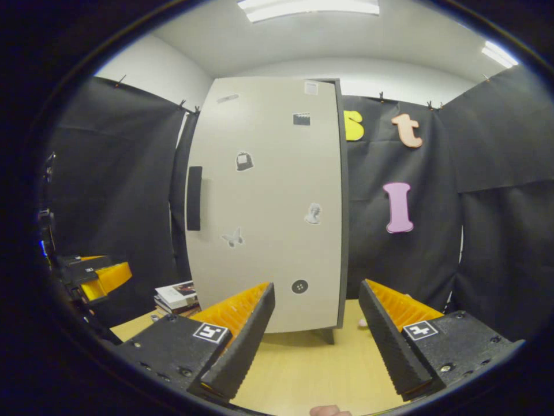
dist point 377,77 to point 455,197? I need it in centimetres. Roughly is fine. Number only.
=> 118
So how far away from us is point 389,316 in this picture? I need it in centimetres. Roughly is fine. Number only.
=> 8
In the actual world, point 389,316 is how far from point 168,170? I need it in centimetres. Roughly is fine. Number only.
=> 128
How far into the scene is point 377,77, counting from the camera? I need it in centimetres. Roughly is fine. Number only.
=> 95
